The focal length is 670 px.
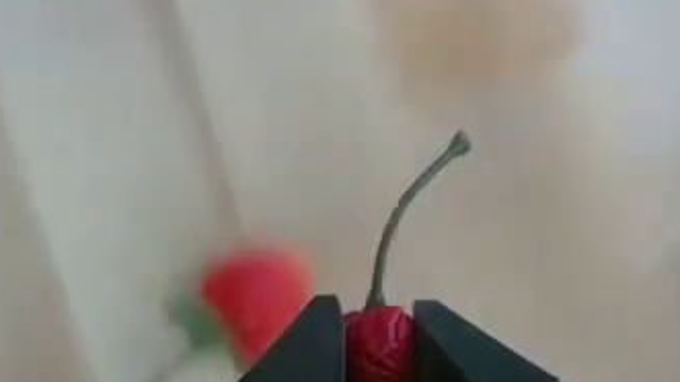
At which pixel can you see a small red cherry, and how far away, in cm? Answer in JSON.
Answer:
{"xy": [376, 368], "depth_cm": 9.7}

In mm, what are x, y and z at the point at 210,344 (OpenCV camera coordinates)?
(-30, 35, 152)

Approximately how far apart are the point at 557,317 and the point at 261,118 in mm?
80

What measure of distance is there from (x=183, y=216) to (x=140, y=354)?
1.32 inches

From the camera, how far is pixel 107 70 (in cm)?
14.9

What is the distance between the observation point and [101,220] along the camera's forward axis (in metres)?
0.151

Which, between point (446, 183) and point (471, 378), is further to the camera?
point (446, 183)

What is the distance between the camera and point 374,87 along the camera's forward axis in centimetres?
15.0

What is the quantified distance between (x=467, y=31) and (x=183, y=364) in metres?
0.098

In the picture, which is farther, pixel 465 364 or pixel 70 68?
pixel 70 68

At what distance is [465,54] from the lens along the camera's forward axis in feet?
0.490

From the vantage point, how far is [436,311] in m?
0.101

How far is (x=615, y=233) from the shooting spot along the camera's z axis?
0.151 metres

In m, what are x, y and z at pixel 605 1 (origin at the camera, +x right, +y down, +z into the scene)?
(0.058, -0.042, 0.149)

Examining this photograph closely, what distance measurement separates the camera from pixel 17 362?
0.501ft

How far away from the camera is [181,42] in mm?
149

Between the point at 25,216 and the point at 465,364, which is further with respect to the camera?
the point at 25,216

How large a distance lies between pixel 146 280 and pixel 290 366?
0.082 meters
